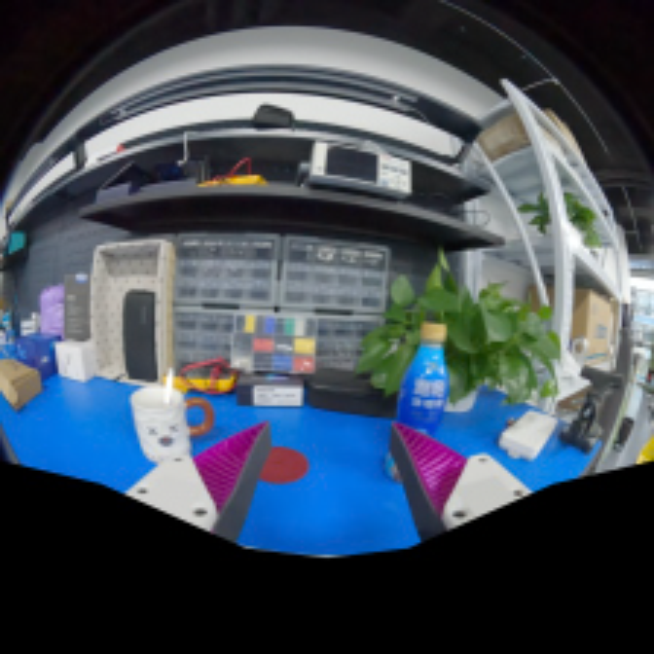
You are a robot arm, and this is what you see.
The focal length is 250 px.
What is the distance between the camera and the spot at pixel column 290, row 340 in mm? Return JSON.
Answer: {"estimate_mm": 589}
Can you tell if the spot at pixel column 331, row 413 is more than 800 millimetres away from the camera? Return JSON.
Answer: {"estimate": false}
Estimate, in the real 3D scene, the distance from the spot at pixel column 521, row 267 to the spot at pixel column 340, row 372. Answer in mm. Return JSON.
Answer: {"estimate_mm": 1037}
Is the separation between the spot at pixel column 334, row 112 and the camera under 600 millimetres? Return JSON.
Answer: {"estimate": false}
